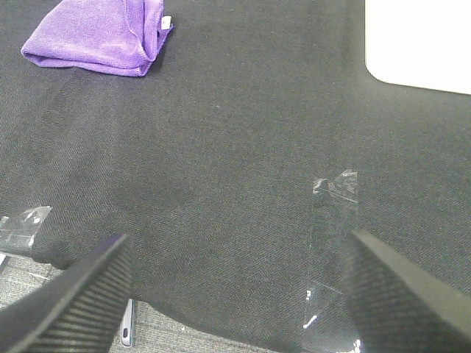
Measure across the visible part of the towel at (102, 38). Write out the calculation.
Real span ≈ 17.8 cm
Edge pixels: (29, 38), (166, 38)
Span in pixels = 166 − 29 = 137 px
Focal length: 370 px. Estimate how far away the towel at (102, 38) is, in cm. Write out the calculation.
Distance from the camera = focal length × real span ÷ span in pixels = 370 × 17.8 ÷ 137 = 48.1 cm
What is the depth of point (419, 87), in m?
0.486
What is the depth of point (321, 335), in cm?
32.0
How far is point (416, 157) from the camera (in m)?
0.424
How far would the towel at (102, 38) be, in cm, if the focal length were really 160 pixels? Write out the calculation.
Distance from the camera = focal length × real span ÷ span in pixels = 160 × 17.8 ÷ 137 = 20.8 cm
